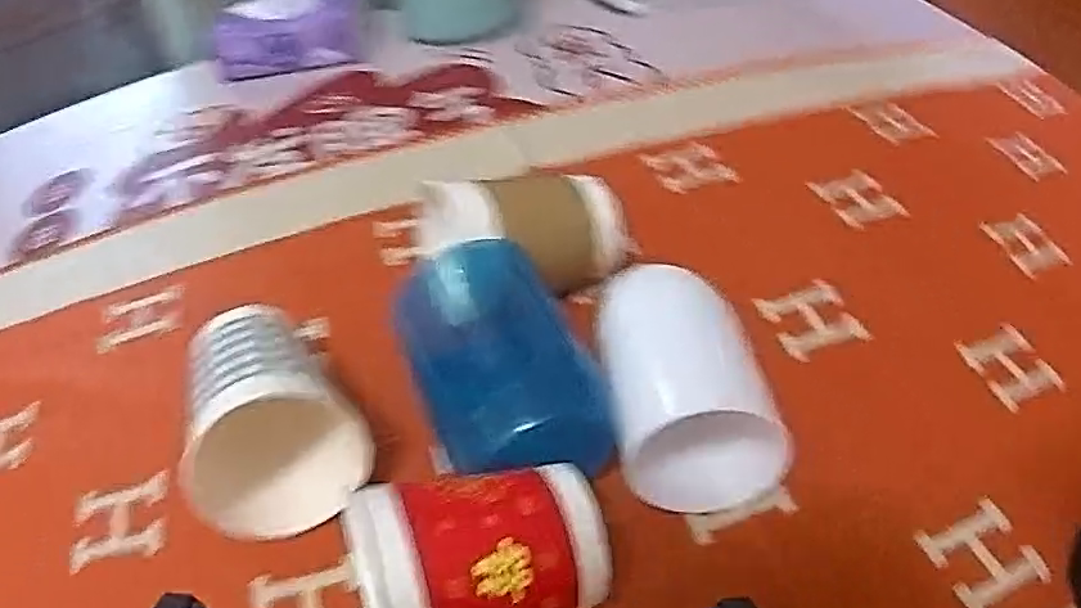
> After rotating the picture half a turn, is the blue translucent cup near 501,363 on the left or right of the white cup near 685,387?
right
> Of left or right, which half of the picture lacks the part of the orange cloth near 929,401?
left
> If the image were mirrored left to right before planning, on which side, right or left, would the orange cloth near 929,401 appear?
left
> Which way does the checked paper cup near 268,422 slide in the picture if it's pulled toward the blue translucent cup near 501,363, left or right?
right
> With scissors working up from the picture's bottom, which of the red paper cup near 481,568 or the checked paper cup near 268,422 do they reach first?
the red paper cup
